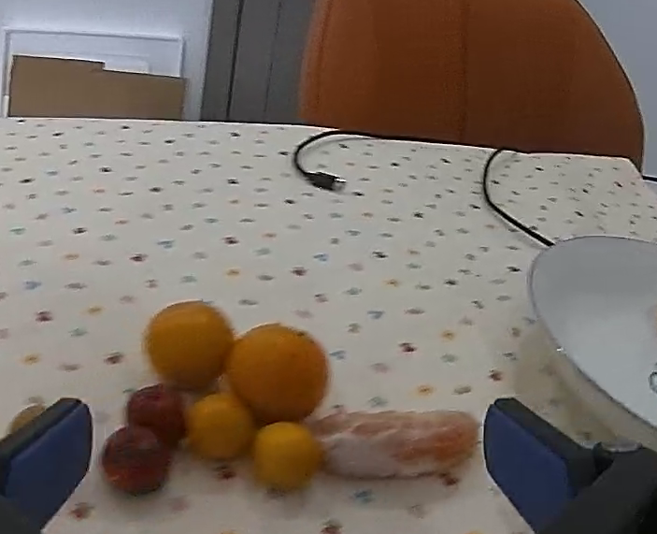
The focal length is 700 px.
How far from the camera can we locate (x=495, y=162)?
61.1 cm

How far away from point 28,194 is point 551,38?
0.653 metres

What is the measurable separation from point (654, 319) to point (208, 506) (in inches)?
11.49

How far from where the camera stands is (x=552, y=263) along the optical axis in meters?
0.373

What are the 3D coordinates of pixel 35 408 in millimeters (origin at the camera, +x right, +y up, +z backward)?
(-110, -54, -243)

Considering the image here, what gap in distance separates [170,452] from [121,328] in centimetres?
9.7

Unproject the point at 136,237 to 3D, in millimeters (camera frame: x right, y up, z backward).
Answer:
(-111, 17, -395)

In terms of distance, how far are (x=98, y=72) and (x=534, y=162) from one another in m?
1.302

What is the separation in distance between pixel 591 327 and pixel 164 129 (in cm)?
36.4

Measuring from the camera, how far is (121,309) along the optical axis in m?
0.333

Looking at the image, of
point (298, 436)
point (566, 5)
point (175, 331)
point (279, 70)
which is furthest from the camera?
point (279, 70)

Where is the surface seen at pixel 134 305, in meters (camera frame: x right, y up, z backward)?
(-0.096, -0.019, -0.337)

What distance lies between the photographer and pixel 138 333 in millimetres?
318

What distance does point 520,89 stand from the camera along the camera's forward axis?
81.2 cm

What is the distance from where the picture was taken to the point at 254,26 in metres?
1.686

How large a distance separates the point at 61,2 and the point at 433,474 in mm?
1656

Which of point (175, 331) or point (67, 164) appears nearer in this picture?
point (175, 331)

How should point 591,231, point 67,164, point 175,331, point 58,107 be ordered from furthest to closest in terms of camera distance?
1. point 58,107
2. point 591,231
3. point 67,164
4. point 175,331

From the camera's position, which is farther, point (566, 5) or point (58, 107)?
point (58, 107)

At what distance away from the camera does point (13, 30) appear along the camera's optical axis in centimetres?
156.2

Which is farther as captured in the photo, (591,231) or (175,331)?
(591,231)

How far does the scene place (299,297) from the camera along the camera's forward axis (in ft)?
1.209

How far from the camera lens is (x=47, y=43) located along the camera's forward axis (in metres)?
1.591
